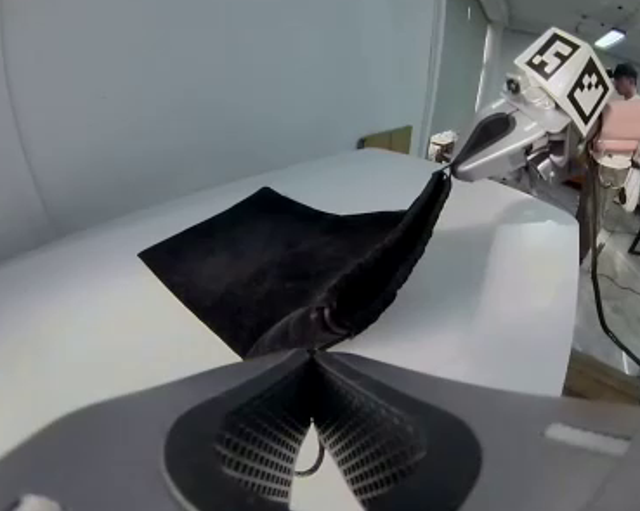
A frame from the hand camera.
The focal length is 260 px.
**Question:** Can you estimate how far the drawstring at (318, 459) is from pixel (274, 0) in cm?
**Answer:** 86.6

**Question:** i need the depth for the drawstring at (318, 459)
(Unit: cm)
**Answer:** 16.4

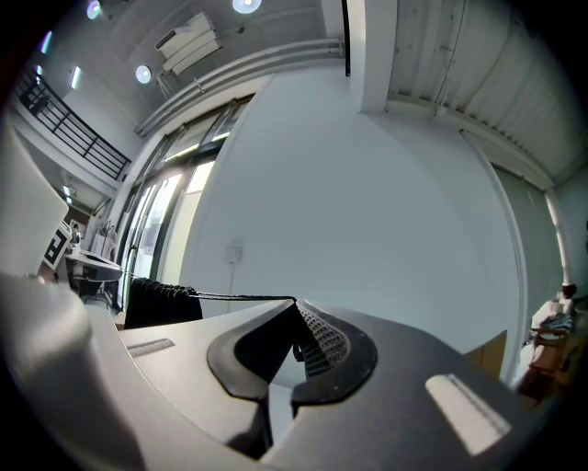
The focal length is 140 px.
**Question:** Can you estimate how far pixel (333, 279) is from pixel (218, 232) in cm?
**Answer:** 66.3

**Question:** i need the depth for pixel (218, 232)
(Unit: cm)
**Answer:** 74.4

